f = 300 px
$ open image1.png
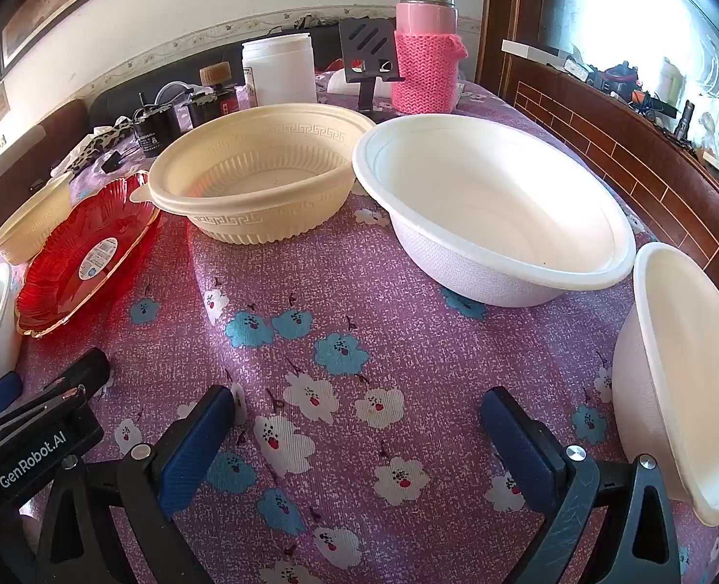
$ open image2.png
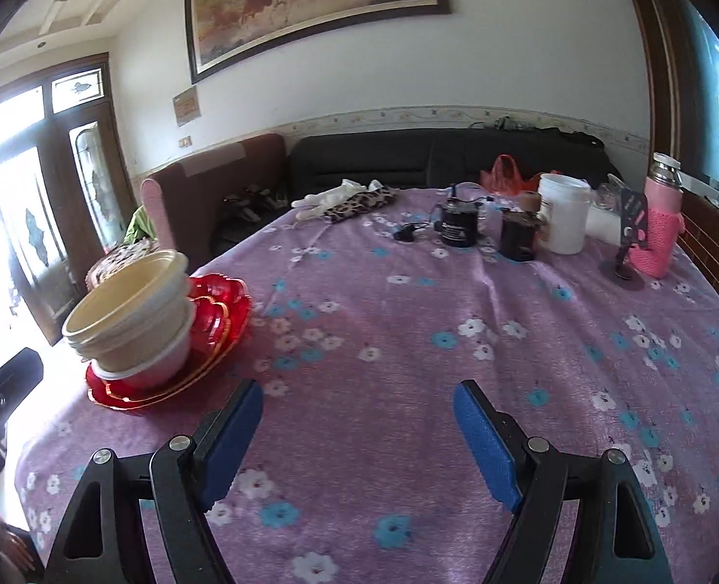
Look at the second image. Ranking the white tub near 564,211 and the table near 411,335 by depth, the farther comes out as the white tub.
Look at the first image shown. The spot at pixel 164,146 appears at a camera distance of 28.0 centimetres.
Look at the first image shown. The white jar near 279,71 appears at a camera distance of 25.7 centimetres.
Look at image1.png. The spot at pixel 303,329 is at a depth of 13.2 centimetres.
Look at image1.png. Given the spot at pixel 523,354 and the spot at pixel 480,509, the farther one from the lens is the spot at pixel 523,354.
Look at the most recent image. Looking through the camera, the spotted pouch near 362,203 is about 57.5 centimetres away.
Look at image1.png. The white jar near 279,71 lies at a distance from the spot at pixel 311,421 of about 33.9 centimetres.
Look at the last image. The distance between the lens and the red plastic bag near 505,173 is 96.4 centimetres.
